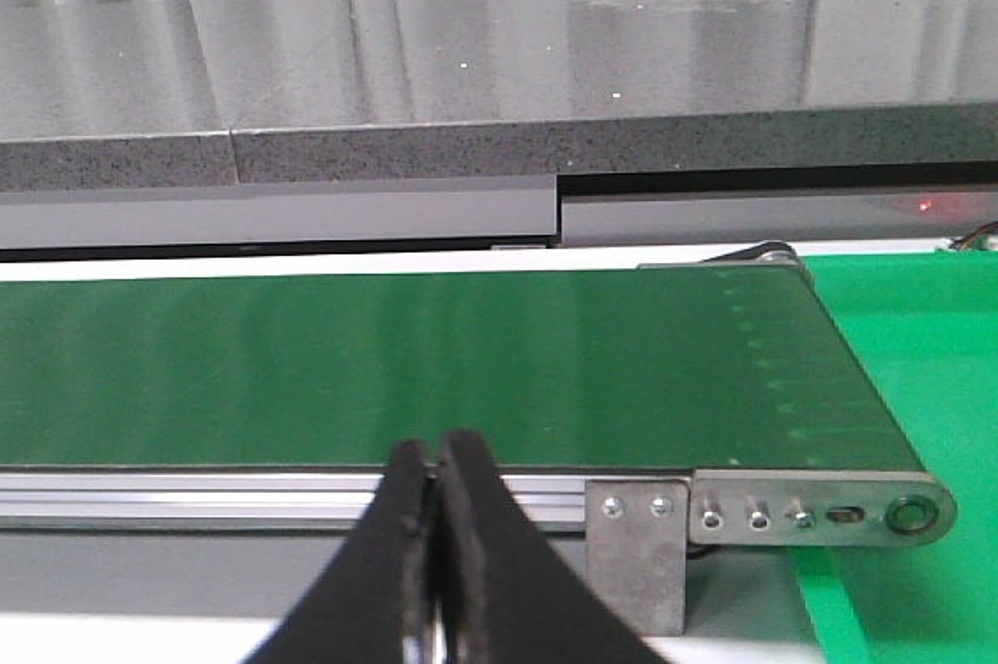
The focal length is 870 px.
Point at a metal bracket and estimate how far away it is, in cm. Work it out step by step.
Pixel: (635, 516)
Edges: (589, 557), (686, 557)
Span in the image = 686 - 589 = 97 px
Actual span ~ 3.2 cm
Depth = focal length * actual span / span in the image = 870 * 3.2 / 97 = 28.7 cm
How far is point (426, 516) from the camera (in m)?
0.09
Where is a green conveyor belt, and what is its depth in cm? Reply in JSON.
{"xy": [917, 316], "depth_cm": 48.4}
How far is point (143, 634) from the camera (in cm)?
33.2
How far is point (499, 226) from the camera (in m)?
0.61
